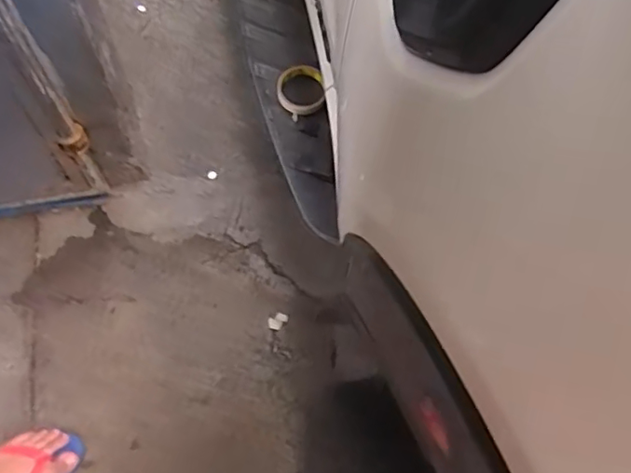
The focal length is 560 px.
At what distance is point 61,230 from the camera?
1.266 meters

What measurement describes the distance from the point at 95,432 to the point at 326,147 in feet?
2.321

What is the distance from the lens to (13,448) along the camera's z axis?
102.3 cm

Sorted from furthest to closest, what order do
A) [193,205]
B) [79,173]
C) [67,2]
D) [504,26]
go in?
[193,205], [79,173], [67,2], [504,26]

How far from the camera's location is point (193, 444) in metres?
1.083

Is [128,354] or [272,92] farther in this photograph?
[128,354]

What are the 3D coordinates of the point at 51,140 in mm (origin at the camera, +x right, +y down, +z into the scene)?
(-493, -180, 1051)

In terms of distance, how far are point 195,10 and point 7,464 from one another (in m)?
1.134

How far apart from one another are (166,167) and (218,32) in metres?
0.395

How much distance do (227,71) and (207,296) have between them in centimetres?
58.9

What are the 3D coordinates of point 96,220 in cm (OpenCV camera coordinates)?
(-50.2, -3.7, 128.9)

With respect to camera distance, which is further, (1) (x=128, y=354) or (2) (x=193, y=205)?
(2) (x=193, y=205)

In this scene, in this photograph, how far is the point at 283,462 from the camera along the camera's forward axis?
1.074 metres

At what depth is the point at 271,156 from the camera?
1.391 m

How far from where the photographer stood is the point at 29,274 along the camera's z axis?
1220mm

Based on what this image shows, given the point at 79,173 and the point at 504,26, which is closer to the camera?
the point at 504,26

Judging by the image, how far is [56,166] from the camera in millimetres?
1118

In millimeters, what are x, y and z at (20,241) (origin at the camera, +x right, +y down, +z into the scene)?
(-656, 11, 1248)

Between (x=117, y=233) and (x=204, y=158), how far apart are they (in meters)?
0.267

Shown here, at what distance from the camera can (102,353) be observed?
115.1 centimetres

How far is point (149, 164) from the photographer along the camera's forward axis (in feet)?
4.324

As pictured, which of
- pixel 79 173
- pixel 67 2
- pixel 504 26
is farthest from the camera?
pixel 79 173

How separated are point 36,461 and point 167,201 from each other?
58.5cm
